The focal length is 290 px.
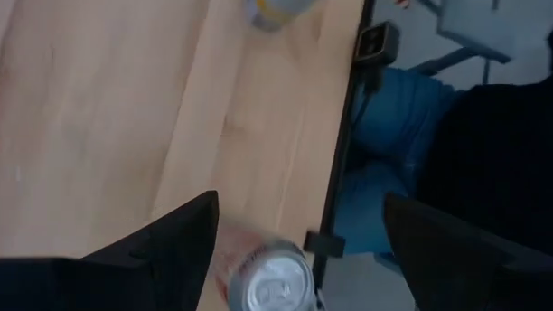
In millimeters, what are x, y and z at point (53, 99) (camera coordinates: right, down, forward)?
(-184, -46, 242)

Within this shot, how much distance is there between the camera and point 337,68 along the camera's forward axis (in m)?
0.383

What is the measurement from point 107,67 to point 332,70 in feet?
0.841

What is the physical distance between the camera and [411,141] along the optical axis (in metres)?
0.537

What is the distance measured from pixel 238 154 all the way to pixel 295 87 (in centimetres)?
10.9

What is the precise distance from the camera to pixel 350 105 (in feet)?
1.274

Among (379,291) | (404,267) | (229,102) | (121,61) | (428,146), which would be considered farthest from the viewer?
(379,291)

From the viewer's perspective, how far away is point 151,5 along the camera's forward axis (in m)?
0.277

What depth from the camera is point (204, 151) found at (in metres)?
0.301

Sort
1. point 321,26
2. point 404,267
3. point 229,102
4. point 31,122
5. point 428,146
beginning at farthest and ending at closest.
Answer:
point 428,146
point 321,26
point 229,102
point 31,122
point 404,267

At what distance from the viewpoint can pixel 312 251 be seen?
356 millimetres

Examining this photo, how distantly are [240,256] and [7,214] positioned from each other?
0.612 feet

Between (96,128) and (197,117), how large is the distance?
0.293ft

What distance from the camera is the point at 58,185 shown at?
24.3 centimetres

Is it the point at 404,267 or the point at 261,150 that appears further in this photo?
the point at 261,150

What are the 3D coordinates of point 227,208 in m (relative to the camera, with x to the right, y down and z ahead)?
(-0.052, 0.056, 0.312)

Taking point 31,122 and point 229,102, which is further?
point 229,102

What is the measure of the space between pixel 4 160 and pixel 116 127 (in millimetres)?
82

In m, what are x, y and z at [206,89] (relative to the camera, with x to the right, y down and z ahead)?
(-0.072, -0.067, 0.302)

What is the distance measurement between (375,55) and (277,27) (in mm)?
126

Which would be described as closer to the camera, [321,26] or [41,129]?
[41,129]

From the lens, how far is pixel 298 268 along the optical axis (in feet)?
0.673

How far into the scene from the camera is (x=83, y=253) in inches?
9.88
